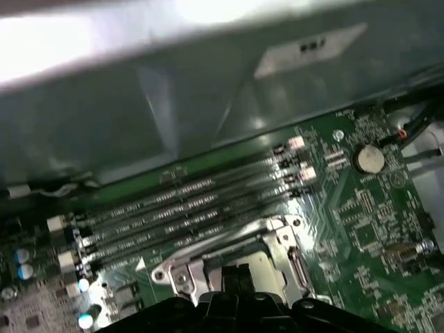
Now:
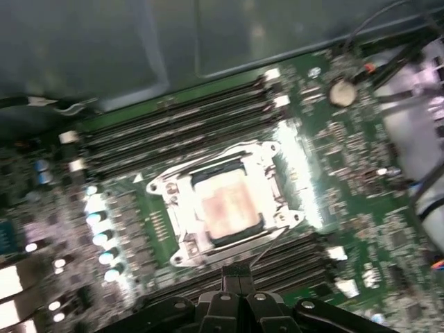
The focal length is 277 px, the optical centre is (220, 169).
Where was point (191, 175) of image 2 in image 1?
[205, 260]
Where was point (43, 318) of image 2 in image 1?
out of view
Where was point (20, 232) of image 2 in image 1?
out of view
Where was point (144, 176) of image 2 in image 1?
[148, 262]
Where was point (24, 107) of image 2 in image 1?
[4, 200]
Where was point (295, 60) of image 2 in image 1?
[316, 122]
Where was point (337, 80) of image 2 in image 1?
[363, 143]
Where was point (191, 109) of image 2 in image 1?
[202, 181]
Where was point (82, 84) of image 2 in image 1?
[76, 169]
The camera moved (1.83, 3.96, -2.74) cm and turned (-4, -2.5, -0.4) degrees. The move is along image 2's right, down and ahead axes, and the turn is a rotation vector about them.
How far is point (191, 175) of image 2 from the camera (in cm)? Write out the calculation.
Same point in image 1: (205, 260)
Lens distortion: small
Corrected for the turn = (205, 260) rotated by (4, 2.5, 0.4) degrees = (217, 239)
Shift in y = 239 - 175 = 64 px
Pixels from centre = 239 - 169 = 70 px
Depth = (focal length * move down - pixels from centre * move ahead) / shift = (277 * 3.96 - 70 * (-2.74)) / 64 = (1096.92 - (-191.8)) / 64 = 1288.72 / 64 = 20.1 cm
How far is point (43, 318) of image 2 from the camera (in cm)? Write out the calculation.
Same point in image 1: out of view, so can't triangulate
Estimated depth ≈ 18.7 cm
